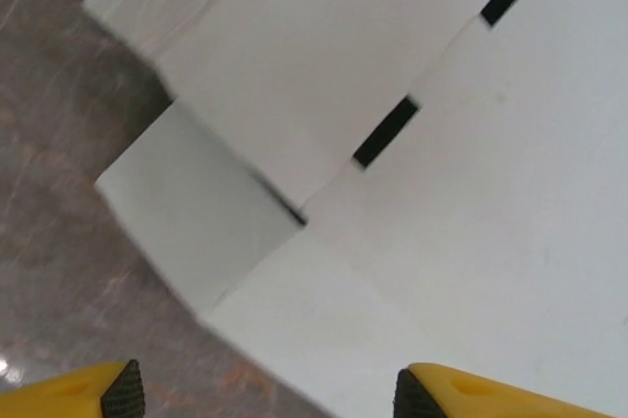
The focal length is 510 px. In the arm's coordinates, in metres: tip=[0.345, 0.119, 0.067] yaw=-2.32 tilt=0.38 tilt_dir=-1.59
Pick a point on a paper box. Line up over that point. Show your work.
Paper box: at (462, 134)
Where the gripper would land: (229, 310)
Error right in the image ~ 0.057 m
Error up in the image ~ 0.042 m
Image right, in the arm's axes = (cos(yaw), sin(yaw)) = (cos(-2.32), sin(-2.32)) = (-0.681, -0.732)
Image up, in the arm's axes = (-sin(yaw), cos(yaw)) = (0.732, -0.681)
Move = error right * image right + error up * image up = 0.057 * (-0.681, -0.732) + 0.042 * (0.732, -0.681) = (-0.008, -0.070) m
Goal = tip + move = (0.345, 0.119) + (-0.008, -0.070) = (0.337, 0.049) m
Length of the move = sqrt((-0.008)**2 + (-0.070)**2) = 0.070 m
Lined up before moving (within 0.02 m)? 0.070 >= 0.02, so no
